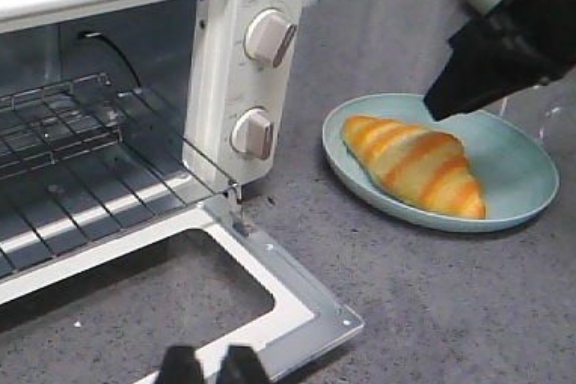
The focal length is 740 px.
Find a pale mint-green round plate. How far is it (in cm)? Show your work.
Location: (511, 166)
Endpoints: (323, 136), (555, 194)
Size in pixels = sqrt((555 - 323)**2 + (194 - 136)**2) = 239 px
True size ~ 19.6 cm
Depth = focal length * true size / size in pixels = 740 * 19.6 / 239 = 60.7 cm
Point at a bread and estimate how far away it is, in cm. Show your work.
Location: (418, 164)
Endpoints: (346, 146), (479, 183)
Size in pixels = sqrt((479 - 346)**2 + (183 - 146)**2) = 138 px
True size ~ 11.6 cm
Depth = focal length * true size / size in pixels = 740 * 11.6 / 138 = 62.2 cm
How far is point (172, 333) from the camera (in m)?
0.469
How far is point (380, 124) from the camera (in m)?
0.650
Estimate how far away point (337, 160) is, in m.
0.635
